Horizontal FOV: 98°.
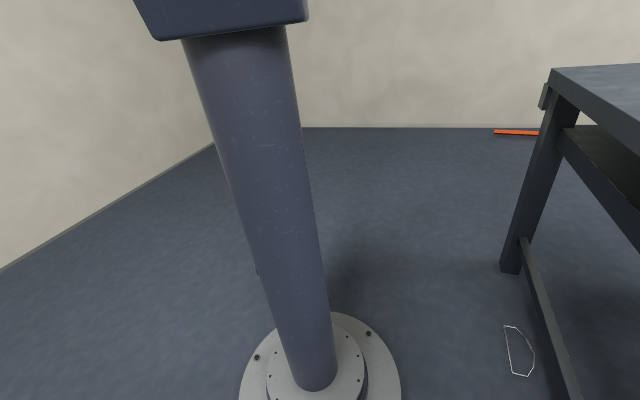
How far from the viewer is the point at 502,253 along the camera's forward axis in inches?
50.94

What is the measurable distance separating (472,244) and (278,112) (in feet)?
4.575

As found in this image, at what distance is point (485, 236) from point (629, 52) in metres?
2.074

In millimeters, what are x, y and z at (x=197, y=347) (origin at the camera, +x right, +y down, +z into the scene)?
(-502, 605, 1153)

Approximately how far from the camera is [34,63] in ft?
5.952

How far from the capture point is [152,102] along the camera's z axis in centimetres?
259.7

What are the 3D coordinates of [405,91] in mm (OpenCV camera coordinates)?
(857, -1088, 2821)

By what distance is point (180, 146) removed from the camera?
293.3 centimetres

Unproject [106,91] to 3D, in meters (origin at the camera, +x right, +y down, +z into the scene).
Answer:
(-1.689, -0.858, 2.226)

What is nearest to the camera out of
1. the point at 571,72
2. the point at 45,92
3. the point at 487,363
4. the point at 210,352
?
the point at 571,72

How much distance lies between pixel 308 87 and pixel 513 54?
1922mm

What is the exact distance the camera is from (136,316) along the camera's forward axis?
4.337ft

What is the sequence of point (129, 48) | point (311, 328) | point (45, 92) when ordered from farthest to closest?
point (129, 48)
point (45, 92)
point (311, 328)

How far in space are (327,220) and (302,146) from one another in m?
1.313

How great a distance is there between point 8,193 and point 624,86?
2.888 metres

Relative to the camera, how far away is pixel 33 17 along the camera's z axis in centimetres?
178.9

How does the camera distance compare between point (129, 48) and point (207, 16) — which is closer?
point (207, 16)

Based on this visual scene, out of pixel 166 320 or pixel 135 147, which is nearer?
pixel 166 320

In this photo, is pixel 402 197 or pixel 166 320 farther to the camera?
pixel 402 197

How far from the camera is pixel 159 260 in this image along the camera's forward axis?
5.391 feet

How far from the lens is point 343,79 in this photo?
116.72 inches

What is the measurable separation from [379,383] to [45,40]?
2759 mm

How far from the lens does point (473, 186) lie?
6.269 feet
